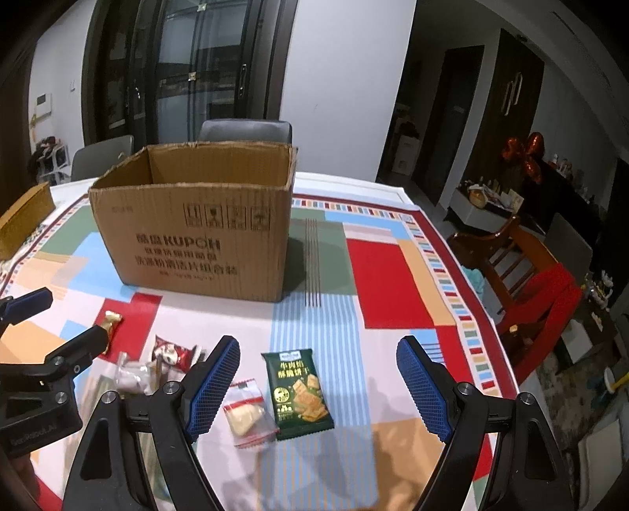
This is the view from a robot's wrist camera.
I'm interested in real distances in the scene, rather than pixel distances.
Prompt: Point column 494, row 393 to point column 407, row 239, how far?
Response: 31.9 cm

Prompt: Of point column 407, row 239 and point column 159, row 142, which one is farther from the camera?
Response: point column 159, row 142

Prompt: How far back from the lens is point column 433, row 399?
Response: 7.3 cm

Prompt: What is the distance between the camera and point column 241, row 170?
Response: 30.6 cm

Prompt: What's the z-distance of point column 317, row 300 from the camera?
Response: 30.2 cm

